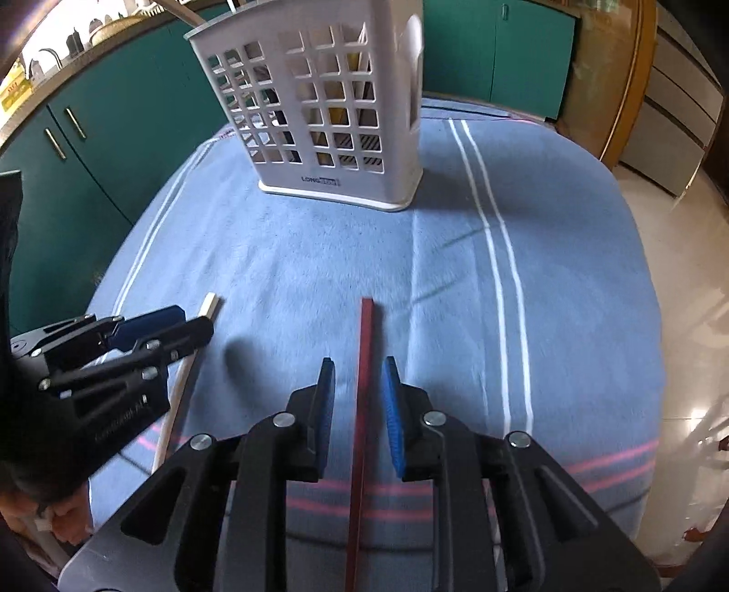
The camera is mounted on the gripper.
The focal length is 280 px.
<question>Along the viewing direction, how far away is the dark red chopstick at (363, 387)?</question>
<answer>142 mm.</answer>
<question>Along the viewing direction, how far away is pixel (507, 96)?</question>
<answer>1145 mm.</answer>
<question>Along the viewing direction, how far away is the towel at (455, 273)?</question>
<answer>167 mm.</answer>
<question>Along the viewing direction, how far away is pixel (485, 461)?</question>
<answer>64 mm.</answer>
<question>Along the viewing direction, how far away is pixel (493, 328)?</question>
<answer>148 mm.</answer>
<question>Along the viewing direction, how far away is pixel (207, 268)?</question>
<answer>195 mm.</answer>
